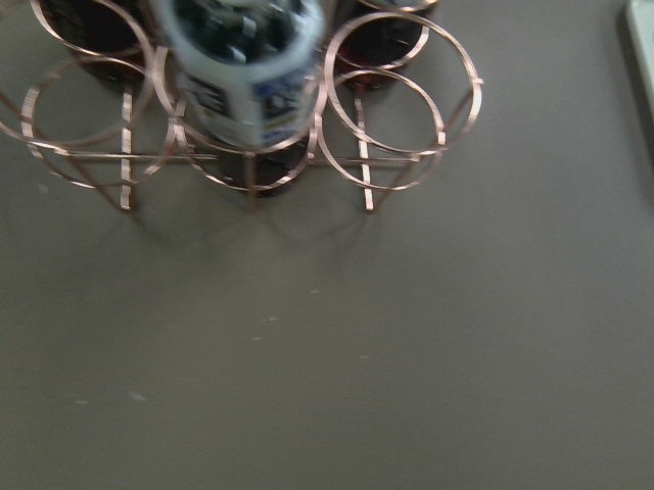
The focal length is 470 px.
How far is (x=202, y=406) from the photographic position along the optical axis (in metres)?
0.33

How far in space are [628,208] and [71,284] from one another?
44.3cm

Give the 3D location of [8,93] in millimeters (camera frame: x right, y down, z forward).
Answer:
(-246, -119, 364)

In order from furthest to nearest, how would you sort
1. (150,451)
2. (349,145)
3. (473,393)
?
(349,145) > (473,393) > (150,451)

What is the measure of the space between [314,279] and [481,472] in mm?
184

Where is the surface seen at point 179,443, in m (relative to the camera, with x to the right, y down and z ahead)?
(-0.102, 0.136, 0.327)

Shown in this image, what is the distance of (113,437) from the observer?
32.4 cm

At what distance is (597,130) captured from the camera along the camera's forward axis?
0.41 metres

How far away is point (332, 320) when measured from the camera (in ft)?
1.16

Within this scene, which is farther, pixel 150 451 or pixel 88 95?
pixel 88 95

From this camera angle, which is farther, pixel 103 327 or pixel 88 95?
pixel 88 95

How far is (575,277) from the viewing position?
0.38 meters

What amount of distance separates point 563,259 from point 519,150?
9.7cm

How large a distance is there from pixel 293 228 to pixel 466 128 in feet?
0.55

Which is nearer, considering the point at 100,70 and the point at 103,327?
the point at 103,327

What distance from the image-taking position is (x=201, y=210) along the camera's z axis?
0.36 meters

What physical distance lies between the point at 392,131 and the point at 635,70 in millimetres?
235

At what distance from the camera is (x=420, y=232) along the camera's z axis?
373mm

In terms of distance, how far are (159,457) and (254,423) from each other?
0.222 ft

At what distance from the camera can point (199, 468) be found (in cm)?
32.5

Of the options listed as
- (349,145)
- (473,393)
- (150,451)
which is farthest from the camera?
(349,145)

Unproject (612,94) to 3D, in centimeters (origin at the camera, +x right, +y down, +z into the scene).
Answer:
(25.2, -13.5, 41.7)

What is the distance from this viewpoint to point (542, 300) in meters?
0.37
